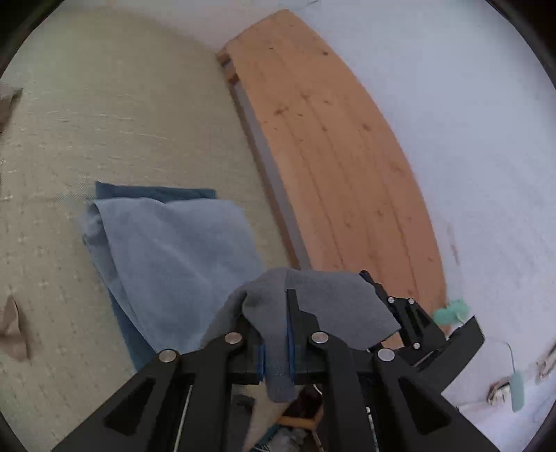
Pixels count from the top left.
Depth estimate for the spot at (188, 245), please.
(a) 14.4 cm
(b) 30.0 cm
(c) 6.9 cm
b
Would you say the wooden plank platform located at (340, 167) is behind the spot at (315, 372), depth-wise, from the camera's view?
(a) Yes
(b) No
a
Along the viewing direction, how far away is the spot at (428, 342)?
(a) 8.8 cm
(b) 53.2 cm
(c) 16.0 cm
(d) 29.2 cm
c
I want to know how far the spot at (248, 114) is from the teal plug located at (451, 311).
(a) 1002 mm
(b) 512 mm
a
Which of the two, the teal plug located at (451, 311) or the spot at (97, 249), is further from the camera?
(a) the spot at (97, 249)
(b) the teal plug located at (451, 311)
b
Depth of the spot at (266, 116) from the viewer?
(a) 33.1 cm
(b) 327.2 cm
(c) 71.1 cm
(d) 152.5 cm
c
